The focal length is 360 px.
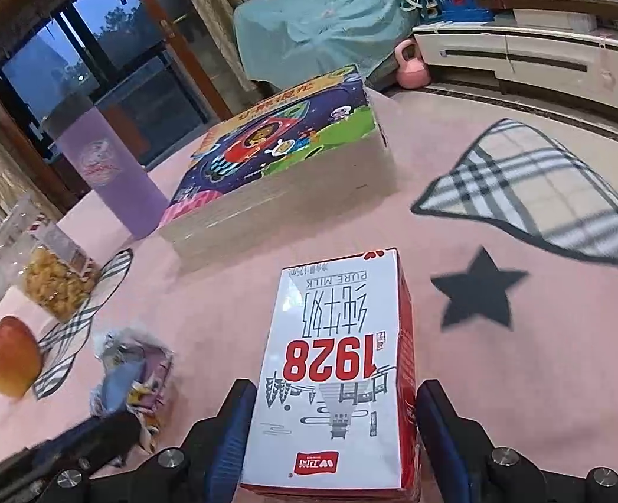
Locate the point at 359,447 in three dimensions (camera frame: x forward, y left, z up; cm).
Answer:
(8.1, -1.2, -4.9)

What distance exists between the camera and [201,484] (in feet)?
0.215

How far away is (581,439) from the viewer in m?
0.080

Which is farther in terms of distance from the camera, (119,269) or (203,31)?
(203,31)

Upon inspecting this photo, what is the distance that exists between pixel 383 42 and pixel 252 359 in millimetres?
1680

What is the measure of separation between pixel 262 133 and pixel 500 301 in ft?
0.741

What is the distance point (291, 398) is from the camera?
100mm

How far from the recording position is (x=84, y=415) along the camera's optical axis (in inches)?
8.42

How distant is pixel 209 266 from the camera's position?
264 mm

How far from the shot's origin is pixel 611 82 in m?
0.724

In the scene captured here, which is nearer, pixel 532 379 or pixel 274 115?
pixel 532 379

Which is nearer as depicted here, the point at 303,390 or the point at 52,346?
the point at 303,390

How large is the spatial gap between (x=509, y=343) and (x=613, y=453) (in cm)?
5.9

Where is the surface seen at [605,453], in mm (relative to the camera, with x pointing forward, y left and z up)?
(72, -93, -60)

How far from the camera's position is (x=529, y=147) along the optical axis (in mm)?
197

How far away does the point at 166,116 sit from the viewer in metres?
3.375

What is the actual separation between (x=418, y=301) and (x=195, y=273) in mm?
178
